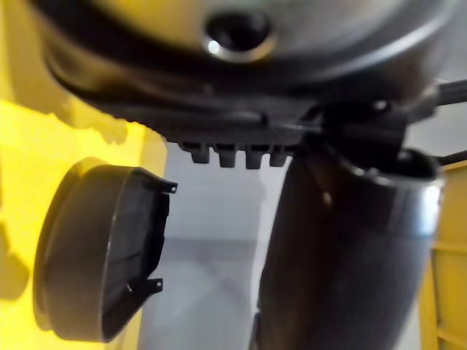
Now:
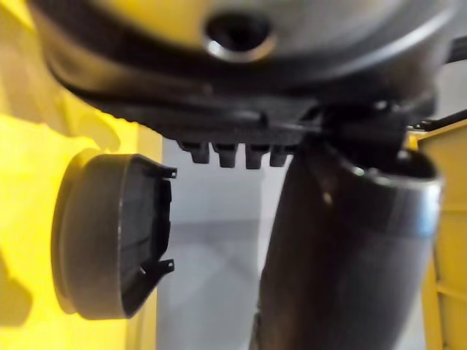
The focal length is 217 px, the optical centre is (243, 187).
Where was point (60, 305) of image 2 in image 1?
[36, 321]
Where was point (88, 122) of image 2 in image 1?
[94, 132]
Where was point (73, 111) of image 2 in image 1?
[79, 120]
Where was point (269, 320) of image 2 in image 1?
on the gripper
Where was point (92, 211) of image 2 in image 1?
[83, 222]
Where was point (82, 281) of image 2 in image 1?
[62, 297]
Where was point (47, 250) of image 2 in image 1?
[30, 260]
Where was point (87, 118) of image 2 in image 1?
[93, 128]
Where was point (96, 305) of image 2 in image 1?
[74, 324]
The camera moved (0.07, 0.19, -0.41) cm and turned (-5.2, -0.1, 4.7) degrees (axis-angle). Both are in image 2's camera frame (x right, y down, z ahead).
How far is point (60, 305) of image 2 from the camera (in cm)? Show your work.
Match in image 1: (36, 321)
Lens distortion: small
Corrected for the turn = (36, 321) rotated by (5.2, 0.1, -4.7) degrees = (58, 310)
Shift in y = 310 - 305 = 5 px, too small to triangulate
Depth by eye: about 14.3 cm
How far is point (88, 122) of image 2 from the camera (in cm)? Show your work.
Match in image 1: (94, 132)
Lens distortion: small
Corrected for the turn = (94, 132) rotated by (5.2, 0.1, -4.7) degrees = (86, 123)
Shift in x = 86 - 88 = -2 px, too small to triangulate
Depth by eye: about 19.0 cm
